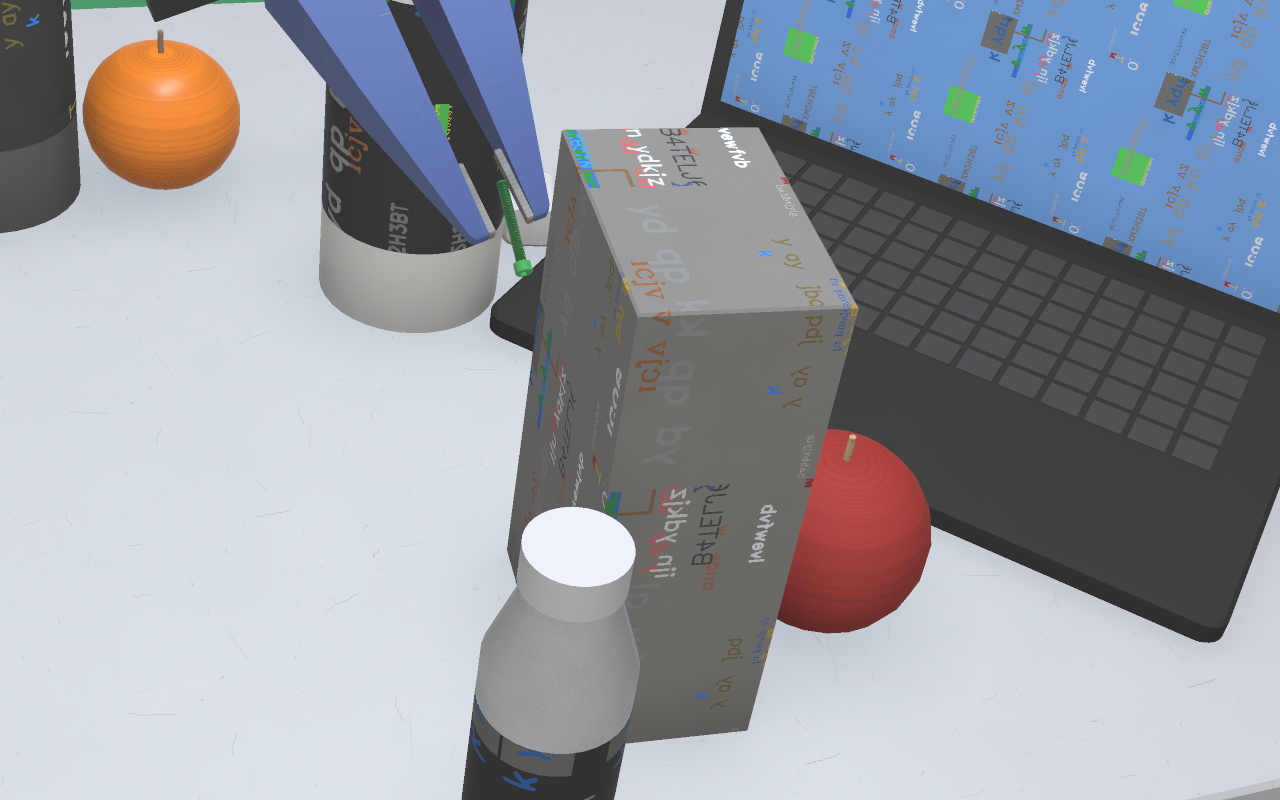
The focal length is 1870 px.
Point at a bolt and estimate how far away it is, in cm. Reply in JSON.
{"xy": [519, 254], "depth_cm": 48.8}
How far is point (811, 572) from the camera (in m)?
0.633
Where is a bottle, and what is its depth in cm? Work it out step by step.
Location: (557, 667)
Opposite edges: (480, 648), (639, 668)
Size in pixels = √((639 − 480)² + (668 − 648)²) = 160 px
Actual size ≈ 4.4 cm
Depth = focal length × actual size ÷ size in pixels = 1870 × 4.4 ÷ 160 = 51.4 cm
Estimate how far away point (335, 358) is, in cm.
75.7
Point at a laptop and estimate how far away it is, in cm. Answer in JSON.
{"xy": [1042, 267], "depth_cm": 86.0}
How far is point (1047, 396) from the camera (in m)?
0.783
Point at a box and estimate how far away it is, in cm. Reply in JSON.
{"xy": [684, 396], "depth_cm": 52.6}
